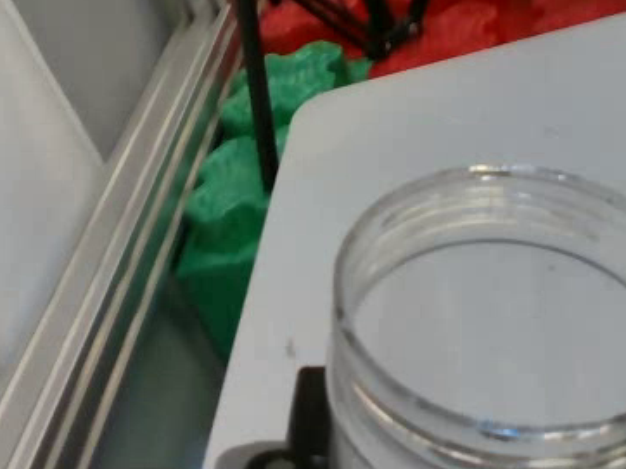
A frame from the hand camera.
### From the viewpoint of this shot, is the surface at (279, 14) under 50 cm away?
No.

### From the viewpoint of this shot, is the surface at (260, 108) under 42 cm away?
No.

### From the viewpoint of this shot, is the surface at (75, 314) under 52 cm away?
No.

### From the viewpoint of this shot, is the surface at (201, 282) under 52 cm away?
No.

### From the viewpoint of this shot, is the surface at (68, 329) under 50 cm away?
No.

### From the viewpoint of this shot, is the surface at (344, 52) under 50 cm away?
No.

